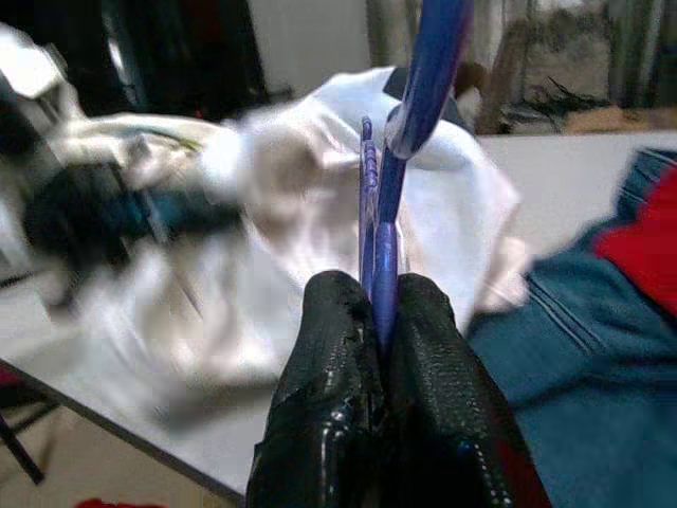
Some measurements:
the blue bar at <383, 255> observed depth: 8.6 cm
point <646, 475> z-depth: 18.7 cm
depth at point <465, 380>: 6.2 cm
